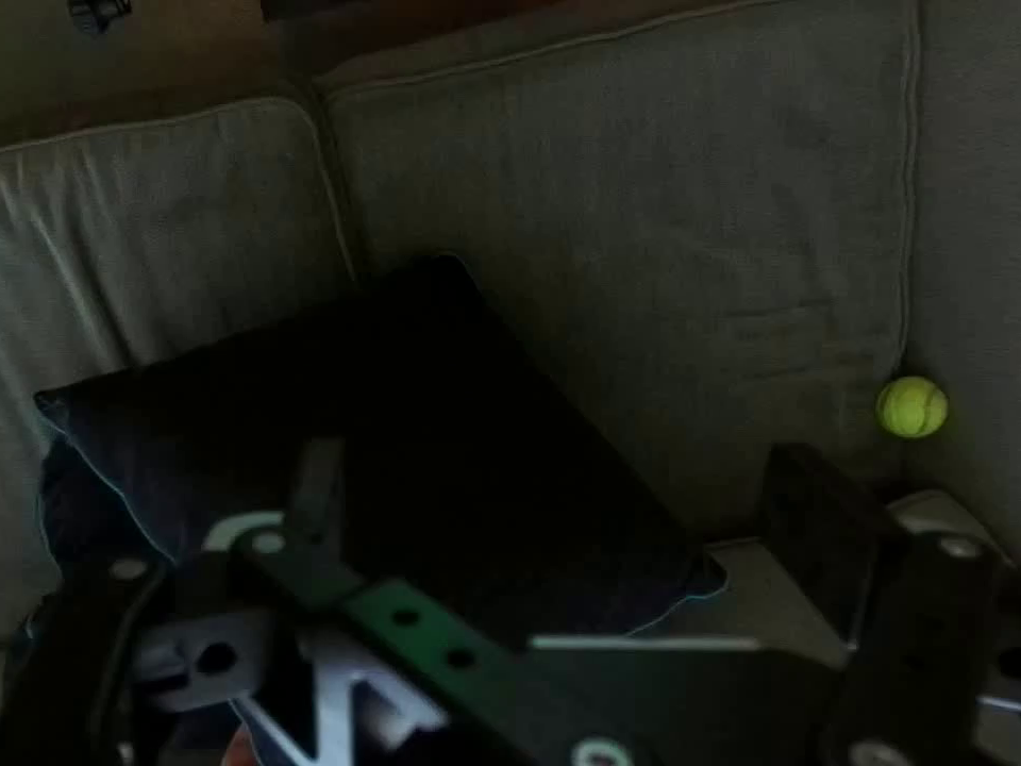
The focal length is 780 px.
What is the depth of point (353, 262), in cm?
81.0
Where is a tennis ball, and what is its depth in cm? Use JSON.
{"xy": [911, 406], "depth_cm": 78.4}
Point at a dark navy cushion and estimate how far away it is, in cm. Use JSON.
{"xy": [398, 427], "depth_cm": 63.3}
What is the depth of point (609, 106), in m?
0.74
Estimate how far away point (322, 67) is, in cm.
100.4
